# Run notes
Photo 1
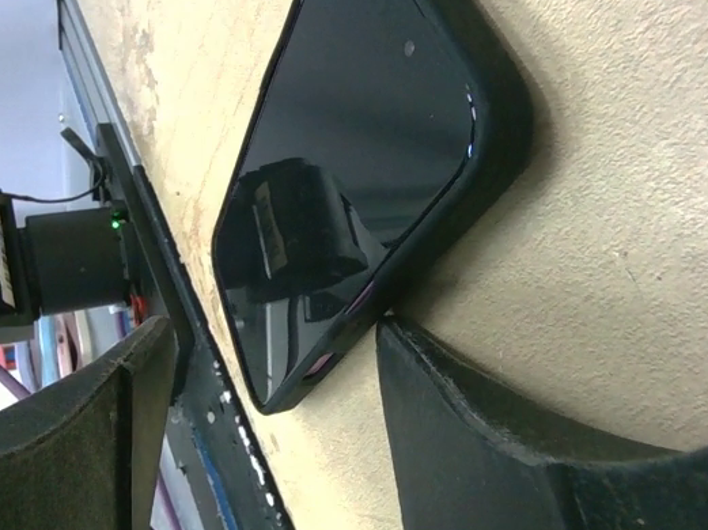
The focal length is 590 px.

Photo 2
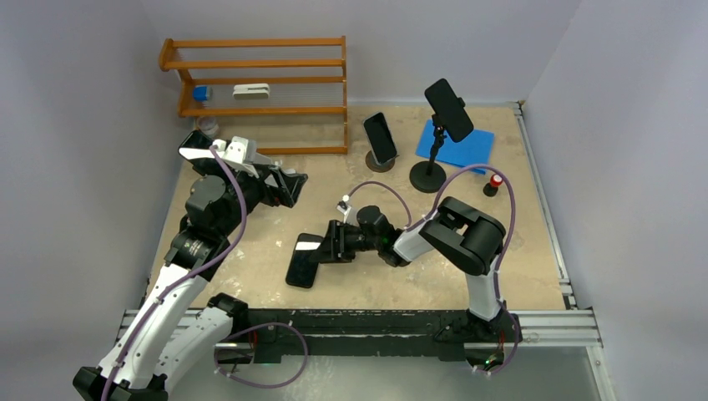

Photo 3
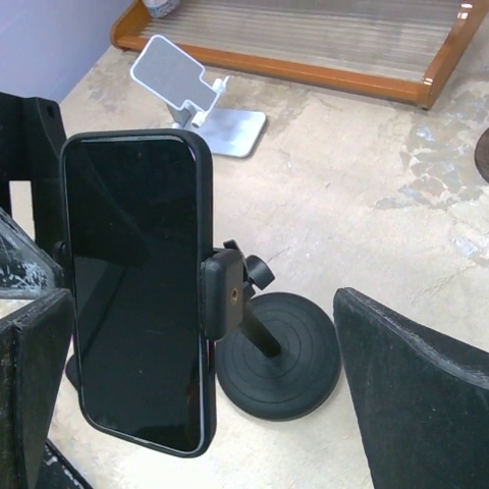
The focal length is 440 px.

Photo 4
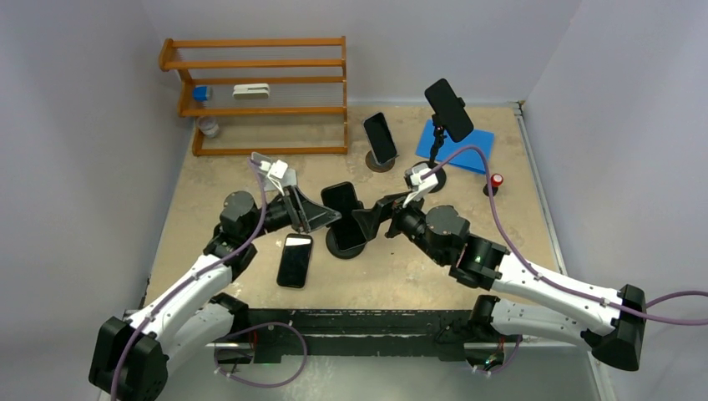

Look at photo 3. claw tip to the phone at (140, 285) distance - 2.3 inches.
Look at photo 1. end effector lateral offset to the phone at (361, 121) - Right by 0.7 inches.
